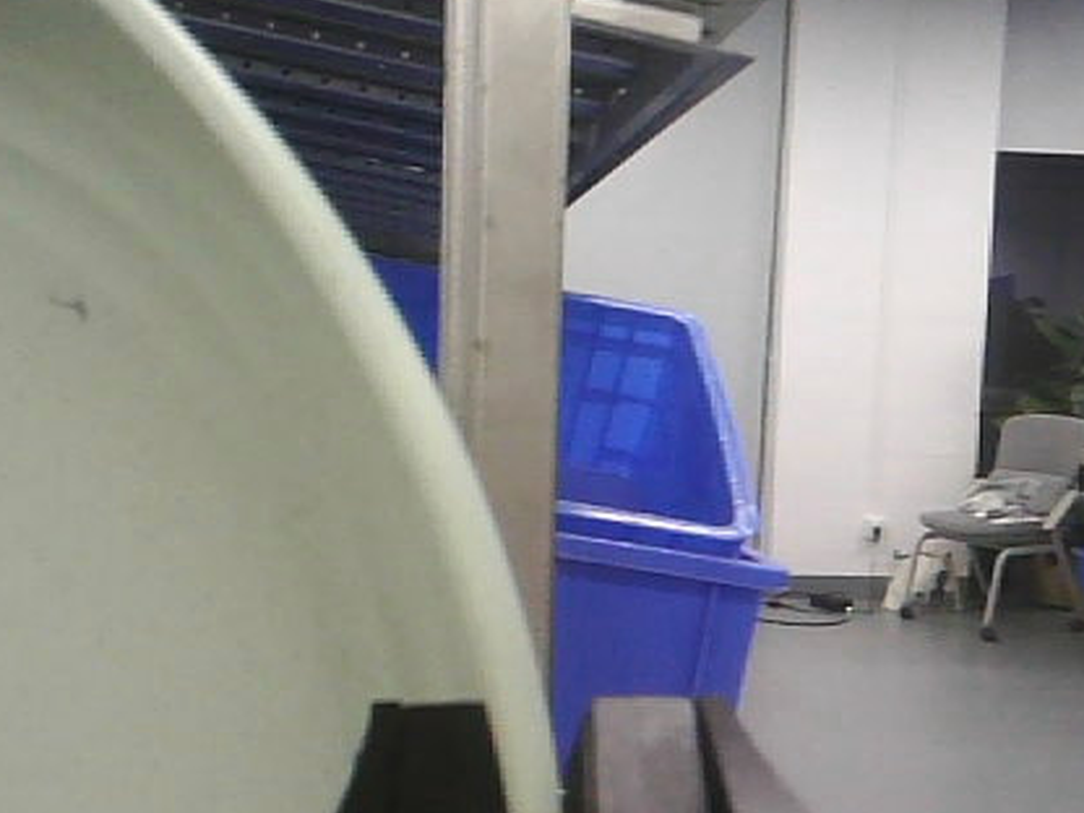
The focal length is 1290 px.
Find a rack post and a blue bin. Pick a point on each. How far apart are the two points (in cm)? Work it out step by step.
Rack post: at (506, 196), depth ≈ 67.2 cm
Blue bin: at (639, 522), depth ≈ 75.7 cm
Gap in the image plane ≈ 19.1 cm
Depth gap = 75.7 − 67.2 = 8.5 cm
Total distance = √(gap in the image plane² + depth gap²) = √(19.1² + 8.5²) = 20.9 cm
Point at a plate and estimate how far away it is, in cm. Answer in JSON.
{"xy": [56, 535], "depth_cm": 15.9}
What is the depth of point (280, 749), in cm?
15.2
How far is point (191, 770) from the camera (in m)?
0.157
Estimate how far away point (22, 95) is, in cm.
14.1
